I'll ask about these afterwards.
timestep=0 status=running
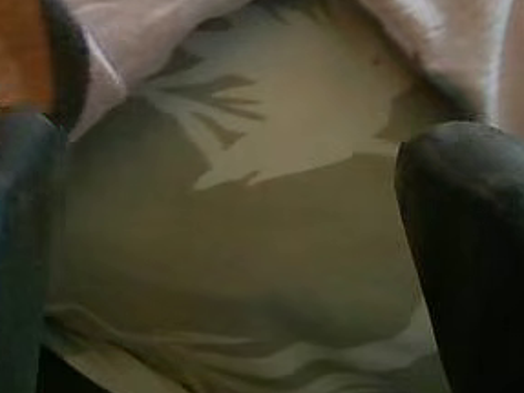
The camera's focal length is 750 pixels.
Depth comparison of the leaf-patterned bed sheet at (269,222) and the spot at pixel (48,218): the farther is the leaf-patterned bed sheet at (269,222).
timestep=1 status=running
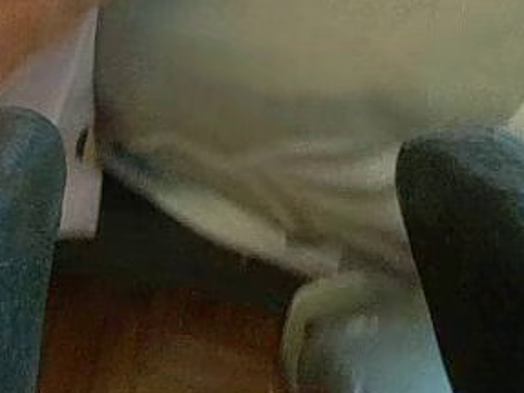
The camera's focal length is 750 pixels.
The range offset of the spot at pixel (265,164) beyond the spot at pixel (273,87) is 4 cm.
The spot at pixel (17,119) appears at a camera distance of 9 cm.
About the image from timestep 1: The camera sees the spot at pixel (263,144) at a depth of 27 cm.
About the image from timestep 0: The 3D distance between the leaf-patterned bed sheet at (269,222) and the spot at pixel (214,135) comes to 3 cm.
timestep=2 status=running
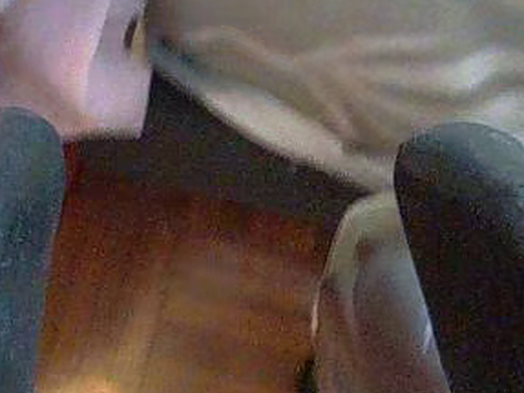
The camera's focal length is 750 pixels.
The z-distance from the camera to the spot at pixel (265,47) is 25 cm.
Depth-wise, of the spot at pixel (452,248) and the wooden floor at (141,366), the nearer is the spot at pixel (452,248).
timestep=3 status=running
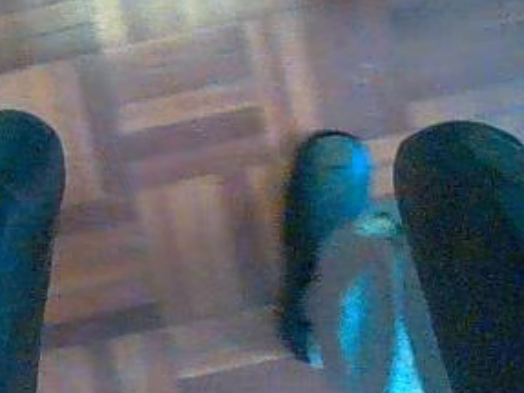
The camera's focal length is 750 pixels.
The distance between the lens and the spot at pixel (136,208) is 65 cm.
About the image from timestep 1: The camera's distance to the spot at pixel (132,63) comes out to 24 cm.
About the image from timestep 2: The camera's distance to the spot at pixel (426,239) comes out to 10 cm.
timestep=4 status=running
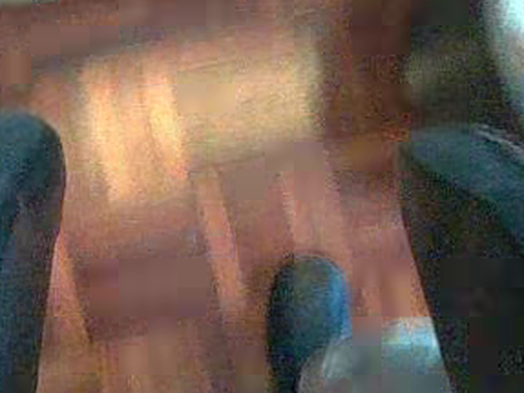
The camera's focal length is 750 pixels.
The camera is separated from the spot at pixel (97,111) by 66 cm.
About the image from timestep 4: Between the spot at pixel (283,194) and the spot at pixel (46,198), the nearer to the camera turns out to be the spot at pixel (46,198).
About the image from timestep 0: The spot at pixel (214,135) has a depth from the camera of 22 cm.
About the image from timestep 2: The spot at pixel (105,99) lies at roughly 23 cm from the camera.
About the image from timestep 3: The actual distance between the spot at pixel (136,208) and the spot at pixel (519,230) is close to 59 cm.
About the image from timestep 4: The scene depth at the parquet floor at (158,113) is 67 cm.
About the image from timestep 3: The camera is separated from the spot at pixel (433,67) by 65 cm.
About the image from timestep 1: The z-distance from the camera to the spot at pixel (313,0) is 22 cm.
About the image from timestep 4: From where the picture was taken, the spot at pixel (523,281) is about 7 cm away.
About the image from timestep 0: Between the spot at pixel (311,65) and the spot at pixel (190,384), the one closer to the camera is the spot at pixel (311,65).
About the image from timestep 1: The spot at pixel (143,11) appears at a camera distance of 22 cm.
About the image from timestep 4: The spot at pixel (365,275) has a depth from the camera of 68 cm.
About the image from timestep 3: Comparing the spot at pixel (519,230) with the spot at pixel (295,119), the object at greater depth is the spot at pixel (295,119).
